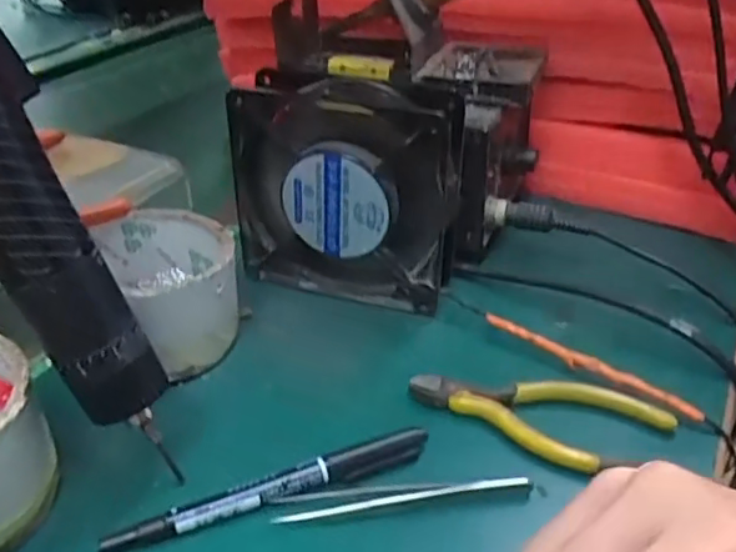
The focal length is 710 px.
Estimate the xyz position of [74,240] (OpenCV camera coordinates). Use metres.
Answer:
(-0.105, -0.013, 0.255)

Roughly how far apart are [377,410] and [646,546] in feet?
0.598

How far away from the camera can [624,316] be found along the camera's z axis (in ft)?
1.246

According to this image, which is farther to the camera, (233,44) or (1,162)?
(233,44)

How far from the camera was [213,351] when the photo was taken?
359mm

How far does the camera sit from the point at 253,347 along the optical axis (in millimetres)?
379

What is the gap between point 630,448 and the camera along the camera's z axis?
0.330 metres

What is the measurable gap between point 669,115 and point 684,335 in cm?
17.2

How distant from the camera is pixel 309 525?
0.284 meters

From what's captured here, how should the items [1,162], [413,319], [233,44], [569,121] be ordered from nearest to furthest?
[1,162] < [413,319] < [569,121] < [233,44]

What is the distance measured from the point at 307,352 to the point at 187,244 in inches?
3.60

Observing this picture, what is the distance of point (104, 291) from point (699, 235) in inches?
15.11

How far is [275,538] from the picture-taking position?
0.916 feet

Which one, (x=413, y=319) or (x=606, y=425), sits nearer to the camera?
(x=606, y=425)

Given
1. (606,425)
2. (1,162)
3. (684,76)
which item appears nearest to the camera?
(1,162)

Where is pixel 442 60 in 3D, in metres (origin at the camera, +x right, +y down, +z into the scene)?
(0.045, -0.130, 0.431)

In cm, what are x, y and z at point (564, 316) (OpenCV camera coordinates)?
(10.9, 2.3, 39.5)

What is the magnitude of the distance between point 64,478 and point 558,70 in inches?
15.30

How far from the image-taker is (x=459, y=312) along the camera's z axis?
1.293ft

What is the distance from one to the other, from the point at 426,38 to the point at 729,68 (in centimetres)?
18.7

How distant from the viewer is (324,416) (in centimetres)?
33.7

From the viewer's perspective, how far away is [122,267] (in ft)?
1.284
